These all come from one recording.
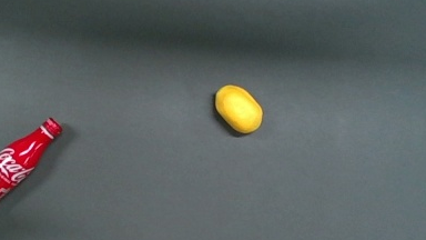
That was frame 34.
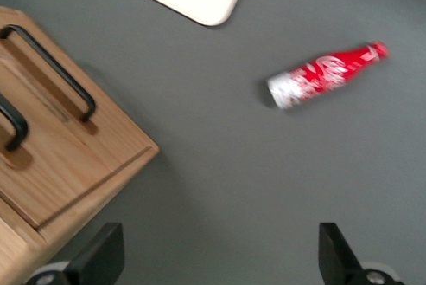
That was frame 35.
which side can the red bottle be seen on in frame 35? Right
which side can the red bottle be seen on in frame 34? Left
